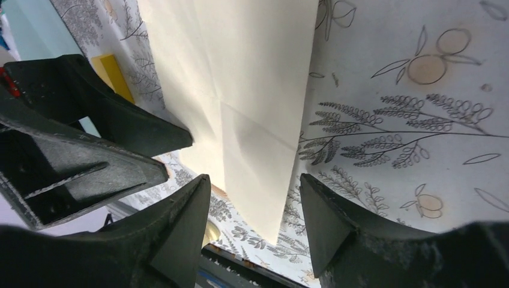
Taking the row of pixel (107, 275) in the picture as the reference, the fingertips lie above it.
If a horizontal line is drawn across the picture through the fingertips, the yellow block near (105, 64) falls above it.
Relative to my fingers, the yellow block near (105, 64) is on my left.
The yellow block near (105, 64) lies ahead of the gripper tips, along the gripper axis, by 124 mm.
